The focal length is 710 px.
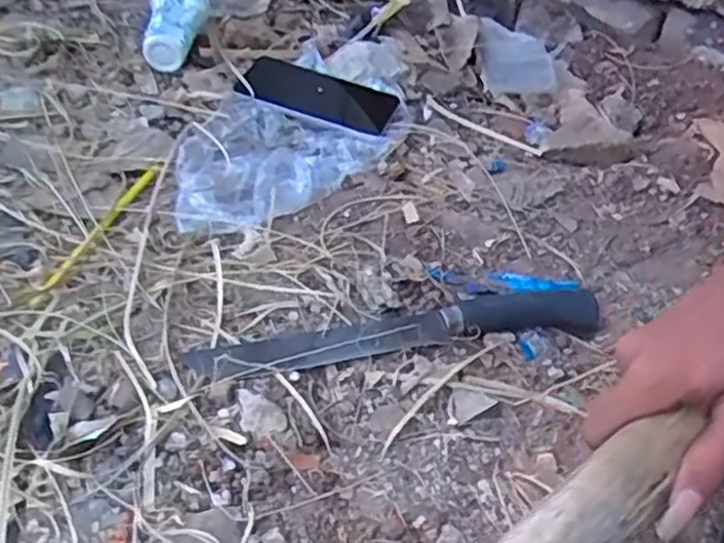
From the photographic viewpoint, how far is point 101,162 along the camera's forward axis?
63.0 cm

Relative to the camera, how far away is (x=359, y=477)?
425 mm

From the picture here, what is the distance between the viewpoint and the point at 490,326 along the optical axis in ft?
1.718

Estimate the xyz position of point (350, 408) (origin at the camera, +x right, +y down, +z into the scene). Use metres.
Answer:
(-0.008, 0.089, 0.465)

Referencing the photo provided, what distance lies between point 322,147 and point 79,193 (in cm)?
23.2

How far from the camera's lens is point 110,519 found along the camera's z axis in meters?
0.388

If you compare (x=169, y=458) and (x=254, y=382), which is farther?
(x=254, y=382)

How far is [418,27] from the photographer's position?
920mm

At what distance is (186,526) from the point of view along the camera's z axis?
0.390 m

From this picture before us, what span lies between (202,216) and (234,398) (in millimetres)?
184

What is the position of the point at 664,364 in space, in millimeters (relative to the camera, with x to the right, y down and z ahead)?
(144, 45, 338)

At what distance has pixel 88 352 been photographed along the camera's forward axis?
18.50 inches

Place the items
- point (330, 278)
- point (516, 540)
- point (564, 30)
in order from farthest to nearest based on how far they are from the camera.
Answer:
point (564, 30) > point (330, 278) > point (516, 540)

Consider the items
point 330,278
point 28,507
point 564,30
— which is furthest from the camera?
point 564,30

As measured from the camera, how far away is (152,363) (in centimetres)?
46.6

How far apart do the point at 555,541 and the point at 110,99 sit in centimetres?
60.3

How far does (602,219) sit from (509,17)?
52.5 cm

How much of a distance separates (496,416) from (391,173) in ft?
0.925

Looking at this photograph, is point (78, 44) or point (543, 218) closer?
point (543, 218)

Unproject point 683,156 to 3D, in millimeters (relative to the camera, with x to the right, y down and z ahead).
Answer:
(320, -114, 705)

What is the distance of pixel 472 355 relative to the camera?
20.08 inches

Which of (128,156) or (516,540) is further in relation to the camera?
(128,156)

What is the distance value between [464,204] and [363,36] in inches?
11.75
